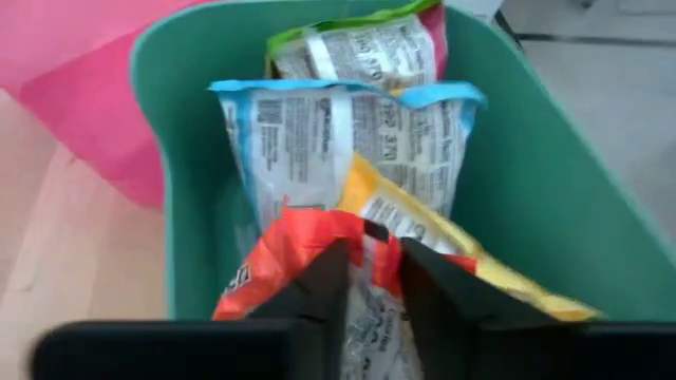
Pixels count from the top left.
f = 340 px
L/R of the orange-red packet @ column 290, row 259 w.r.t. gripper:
left
